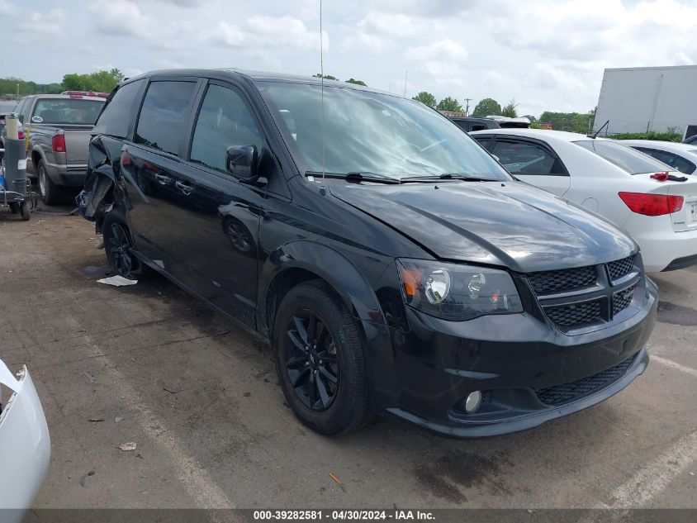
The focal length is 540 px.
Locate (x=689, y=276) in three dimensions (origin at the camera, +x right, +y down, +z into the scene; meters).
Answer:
(4.19, 0.18, 6.70)

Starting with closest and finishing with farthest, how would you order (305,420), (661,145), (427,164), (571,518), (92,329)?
(571,518)
(305,420)
(427,164)
(92,329)
(661,145)

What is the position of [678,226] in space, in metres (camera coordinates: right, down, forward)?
(3.09, -0.33, 5.10)

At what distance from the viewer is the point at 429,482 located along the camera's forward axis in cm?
262

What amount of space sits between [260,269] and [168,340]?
1.39 m

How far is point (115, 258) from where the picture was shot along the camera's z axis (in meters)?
5.41

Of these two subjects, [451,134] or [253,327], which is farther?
[451,134]

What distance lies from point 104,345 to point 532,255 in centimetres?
303

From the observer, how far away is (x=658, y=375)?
3904mm

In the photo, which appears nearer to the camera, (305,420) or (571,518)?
(571,518)

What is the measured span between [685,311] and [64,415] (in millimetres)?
5445

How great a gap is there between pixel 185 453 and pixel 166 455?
9 cm

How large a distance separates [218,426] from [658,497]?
2.24m

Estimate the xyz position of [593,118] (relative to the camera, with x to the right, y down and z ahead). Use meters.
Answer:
(28.24, -16.48, 62.77)

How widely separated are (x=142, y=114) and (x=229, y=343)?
208 cm

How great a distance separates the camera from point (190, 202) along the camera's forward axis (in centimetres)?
368

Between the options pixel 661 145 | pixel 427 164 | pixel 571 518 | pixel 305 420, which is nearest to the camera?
pixel 571 518

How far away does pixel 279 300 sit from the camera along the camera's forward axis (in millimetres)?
3074

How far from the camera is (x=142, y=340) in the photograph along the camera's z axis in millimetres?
4030

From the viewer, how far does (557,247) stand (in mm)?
2579

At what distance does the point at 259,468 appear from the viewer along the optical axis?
8.73 feet

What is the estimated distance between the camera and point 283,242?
114 inches

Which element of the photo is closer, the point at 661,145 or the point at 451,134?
the point at 451,134
